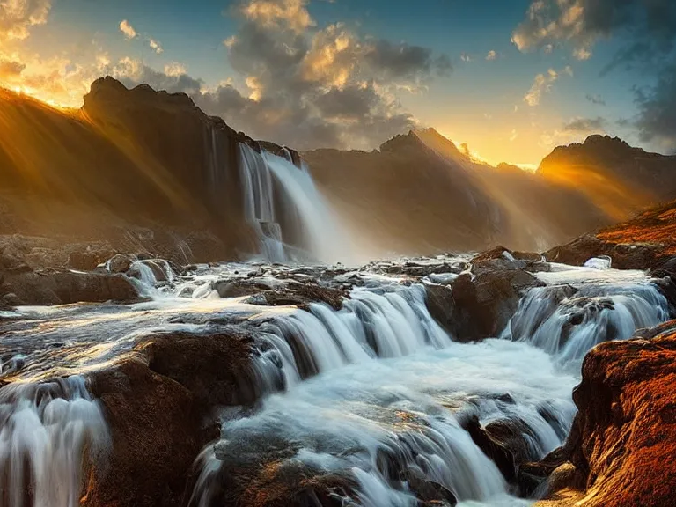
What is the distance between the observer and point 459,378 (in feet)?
42.6

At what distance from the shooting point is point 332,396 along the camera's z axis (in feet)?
35.8

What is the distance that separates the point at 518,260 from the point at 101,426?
24913 mm

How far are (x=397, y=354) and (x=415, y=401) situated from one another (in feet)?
15.5

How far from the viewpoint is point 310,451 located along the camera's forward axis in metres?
7.79

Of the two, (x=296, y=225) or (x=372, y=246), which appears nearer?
(x=296, y=225)

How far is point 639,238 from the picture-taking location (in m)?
37.7

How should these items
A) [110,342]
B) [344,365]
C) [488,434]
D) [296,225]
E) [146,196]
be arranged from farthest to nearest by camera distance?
[296,225], [146,196], [344,365], [110,342], [488,434]

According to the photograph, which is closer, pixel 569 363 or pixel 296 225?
pixel 569 363

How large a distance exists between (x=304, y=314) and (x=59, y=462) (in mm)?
7810

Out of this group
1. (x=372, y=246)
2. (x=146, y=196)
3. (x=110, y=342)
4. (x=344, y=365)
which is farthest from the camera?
(x=372, y=246)

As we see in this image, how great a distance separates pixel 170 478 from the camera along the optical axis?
22.7 ft

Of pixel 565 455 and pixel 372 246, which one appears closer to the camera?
pixel 565 455

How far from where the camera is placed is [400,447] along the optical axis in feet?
26.6

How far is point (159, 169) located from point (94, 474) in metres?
45.9

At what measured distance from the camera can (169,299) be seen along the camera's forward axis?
19.1 meters

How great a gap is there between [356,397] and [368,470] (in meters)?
3.64

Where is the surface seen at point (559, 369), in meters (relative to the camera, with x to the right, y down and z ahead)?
(6.73, 3.52, 13.86)

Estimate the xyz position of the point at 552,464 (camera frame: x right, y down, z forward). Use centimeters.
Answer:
(357, 351, 759)

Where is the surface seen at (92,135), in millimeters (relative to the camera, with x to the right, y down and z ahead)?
(-24563, -11851, 45850)

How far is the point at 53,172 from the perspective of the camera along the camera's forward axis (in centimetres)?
4019

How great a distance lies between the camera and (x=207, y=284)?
20648 mm

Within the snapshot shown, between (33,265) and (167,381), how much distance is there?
747 inches
